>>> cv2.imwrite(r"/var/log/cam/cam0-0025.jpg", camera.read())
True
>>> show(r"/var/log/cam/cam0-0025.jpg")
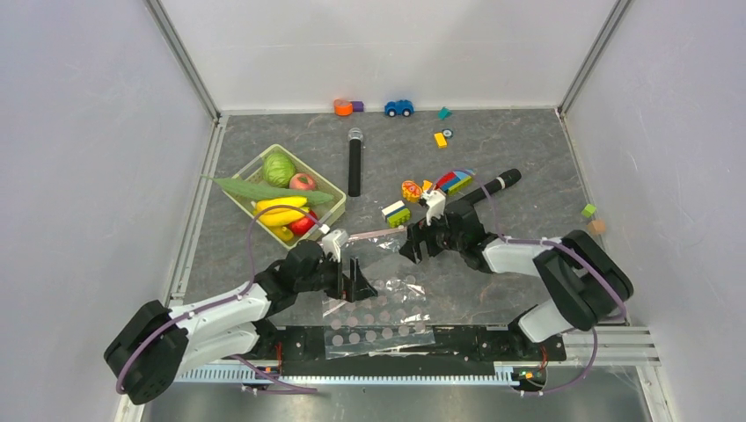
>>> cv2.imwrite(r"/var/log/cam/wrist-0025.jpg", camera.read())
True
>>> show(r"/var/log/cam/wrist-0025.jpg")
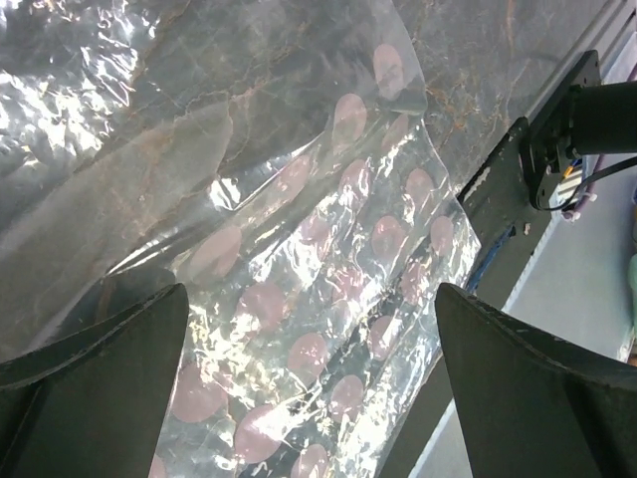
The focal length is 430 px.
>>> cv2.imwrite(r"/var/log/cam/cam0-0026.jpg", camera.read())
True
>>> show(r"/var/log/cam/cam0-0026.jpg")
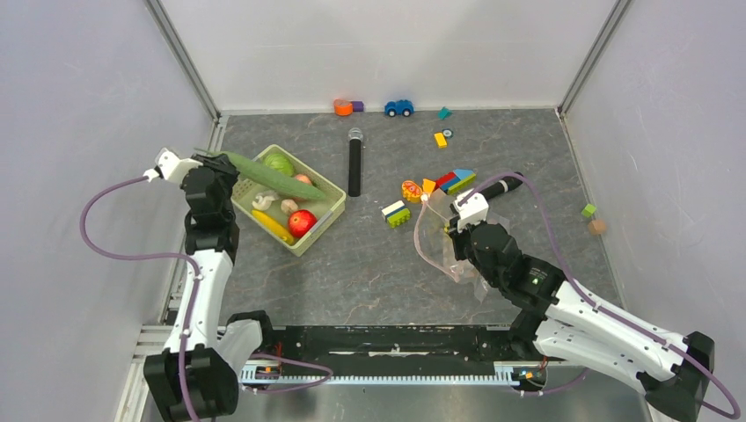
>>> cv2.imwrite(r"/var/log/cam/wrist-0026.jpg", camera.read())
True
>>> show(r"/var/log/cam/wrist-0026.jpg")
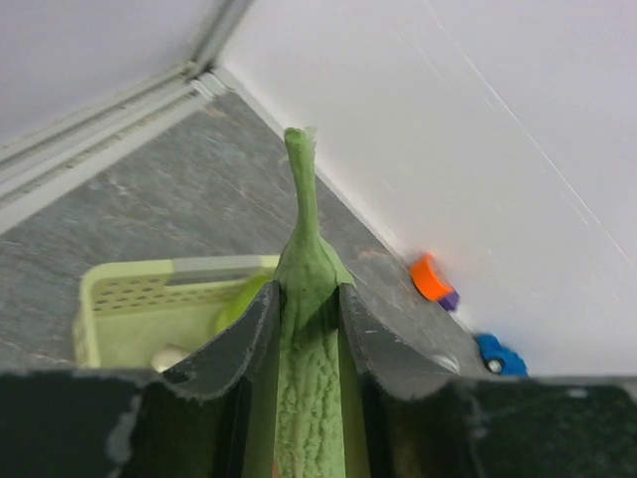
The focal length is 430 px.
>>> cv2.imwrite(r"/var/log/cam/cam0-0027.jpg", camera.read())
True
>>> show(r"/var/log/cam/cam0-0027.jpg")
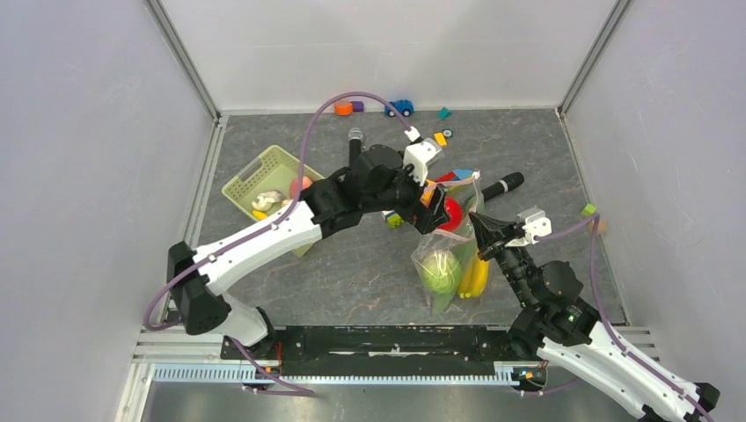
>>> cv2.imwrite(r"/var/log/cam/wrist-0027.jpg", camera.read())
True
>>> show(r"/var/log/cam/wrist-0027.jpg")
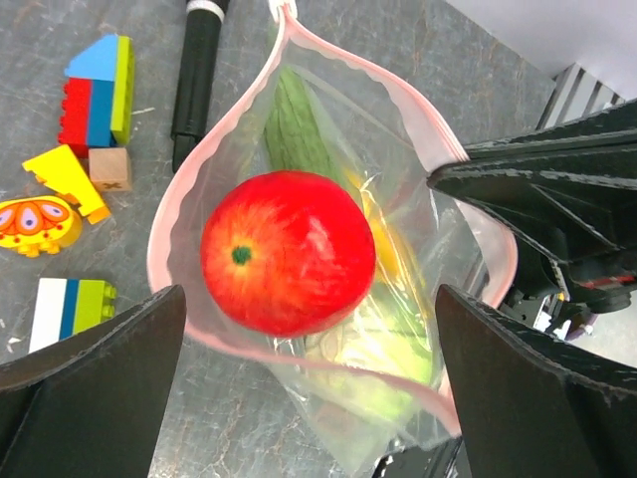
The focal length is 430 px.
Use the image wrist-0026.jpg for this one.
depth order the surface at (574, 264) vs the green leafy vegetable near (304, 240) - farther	The surface at (574, 264).
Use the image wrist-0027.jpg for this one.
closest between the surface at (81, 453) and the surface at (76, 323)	The surface at (81, 453).
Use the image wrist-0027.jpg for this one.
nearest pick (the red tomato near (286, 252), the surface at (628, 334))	The red tomato near (286, 252).
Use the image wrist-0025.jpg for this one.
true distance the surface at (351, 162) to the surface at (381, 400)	0.14 metres.
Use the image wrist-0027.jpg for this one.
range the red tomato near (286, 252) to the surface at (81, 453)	0.10 metres.
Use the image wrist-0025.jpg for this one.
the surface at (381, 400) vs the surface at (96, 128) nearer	The surface at (96, 128).
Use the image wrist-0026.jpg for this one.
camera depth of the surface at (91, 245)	0.37 metres.
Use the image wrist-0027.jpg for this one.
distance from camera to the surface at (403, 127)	0.17 metres.
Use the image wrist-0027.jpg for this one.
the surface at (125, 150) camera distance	0.38 metres.
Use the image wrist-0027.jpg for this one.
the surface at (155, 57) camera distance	0.43 metres.
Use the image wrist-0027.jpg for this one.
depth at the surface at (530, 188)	0.17 metres.
